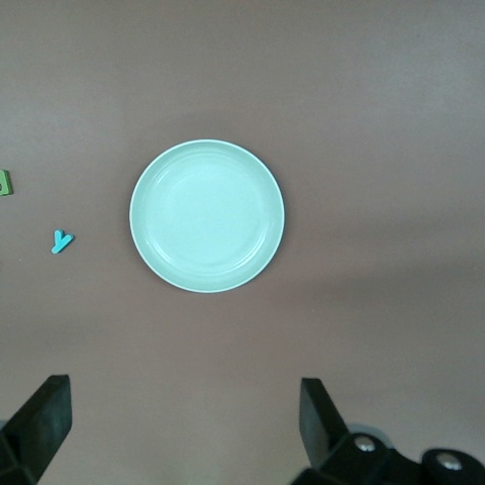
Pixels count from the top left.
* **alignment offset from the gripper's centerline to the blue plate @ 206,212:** 0.3 cm to the right; 5.9 cm up
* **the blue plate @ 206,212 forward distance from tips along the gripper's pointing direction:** 36.9 cm
